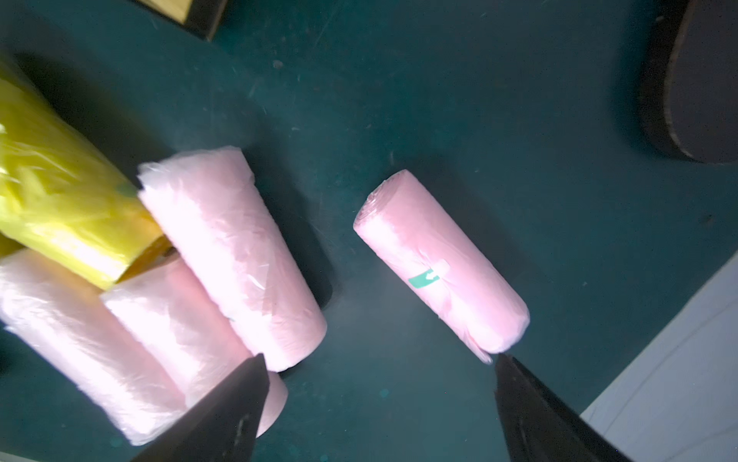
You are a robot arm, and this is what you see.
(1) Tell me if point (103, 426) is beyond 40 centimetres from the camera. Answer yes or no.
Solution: No
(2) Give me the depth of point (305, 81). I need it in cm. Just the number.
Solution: 16.8
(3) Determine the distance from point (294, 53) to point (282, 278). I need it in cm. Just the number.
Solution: 13.3
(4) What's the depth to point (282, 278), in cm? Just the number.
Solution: 16.6
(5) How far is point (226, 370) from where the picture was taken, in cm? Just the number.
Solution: 17.7
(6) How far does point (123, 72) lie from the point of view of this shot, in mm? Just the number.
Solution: 159
